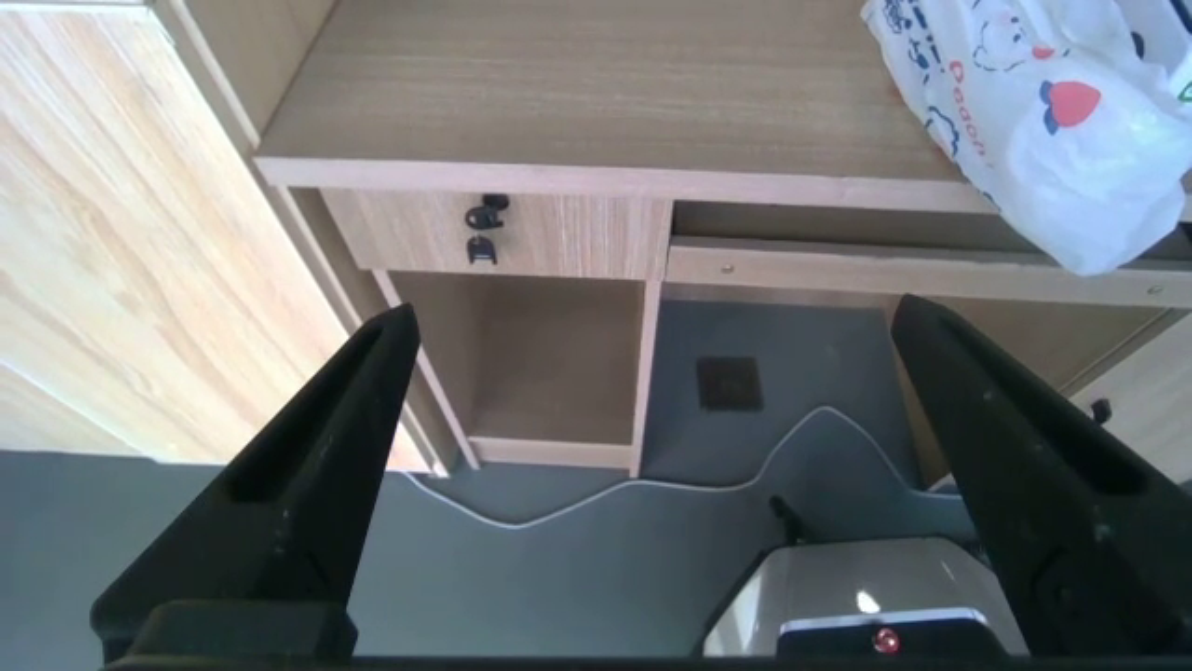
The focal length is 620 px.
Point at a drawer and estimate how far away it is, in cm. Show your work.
Location: (568, 235)
Edges: (340, 228), (668, 240)
Apparent size = sqrt((668 - 340)^2 + (240 - 228)^2) = 328 px
True size ≈ 26.8 cm
Distance = focal length * true size / apparent size = 620 * 26.8 / 328 = 50.7 cm
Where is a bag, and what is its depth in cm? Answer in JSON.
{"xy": [1036, 99], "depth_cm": 33.7}
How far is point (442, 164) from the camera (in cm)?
42.8
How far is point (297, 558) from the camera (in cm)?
8.1
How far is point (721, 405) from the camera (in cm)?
104.9
